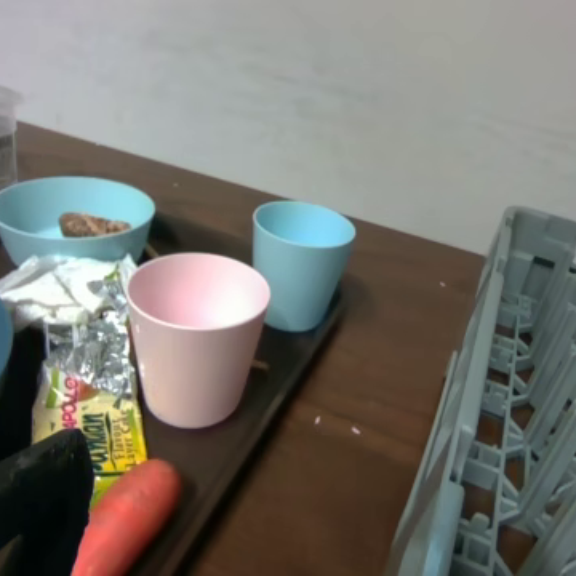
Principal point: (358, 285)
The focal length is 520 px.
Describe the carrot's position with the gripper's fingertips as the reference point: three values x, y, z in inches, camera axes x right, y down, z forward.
(-4.0, 2.6, 5.3)
